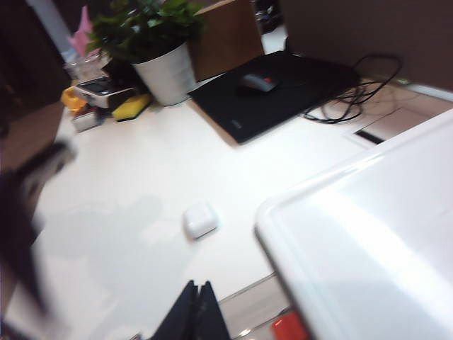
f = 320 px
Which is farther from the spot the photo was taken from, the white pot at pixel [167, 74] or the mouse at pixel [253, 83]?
white pot
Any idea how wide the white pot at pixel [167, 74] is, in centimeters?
13.4
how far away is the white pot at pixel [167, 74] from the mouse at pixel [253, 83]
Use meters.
0.277
